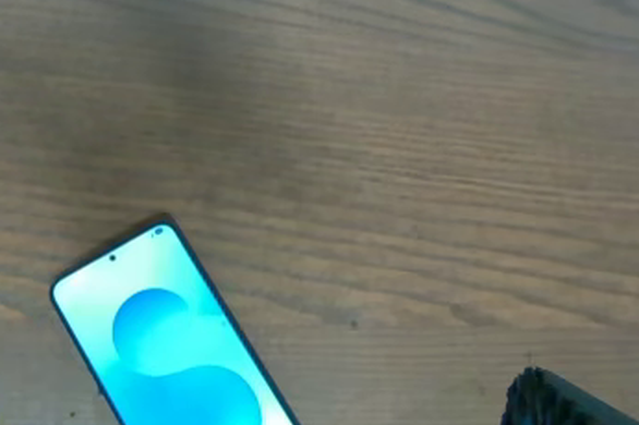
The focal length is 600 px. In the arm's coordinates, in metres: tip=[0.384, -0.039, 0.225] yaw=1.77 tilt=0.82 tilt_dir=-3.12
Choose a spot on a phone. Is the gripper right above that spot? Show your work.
Phone: pixel (196, 401)
Going straight down, the gripper lands at: (155, 403)
Gap right in the image ~ 0.022 m
Gap up in the image ~ 0.001 m
Image right, in the arm's axes = (cos(yaw), sin(yaw)) = (cos(1.77), sin(1.77)) = (-0.198, 0.980)
Image up, in the arm's axes = (-sin(yaw), cos(yaw)) = (-0.980, -0.198)
Move = gap right * image right + gap up * image up = 0.022 * (-0.198, 0.980) + 0.001 * (-0.980, -0.198) = (-0.005, 0.021) m
Target = tip + move = (0.384, -0.039) + (-0.005, 0.021) = (0.379, -0.018) m
Length of the move = sqrt((-0.005)**2 + 0.021**2) = 0.022 m
Lined up (within 0.02 m)? 0.022 >= 0.02, so no
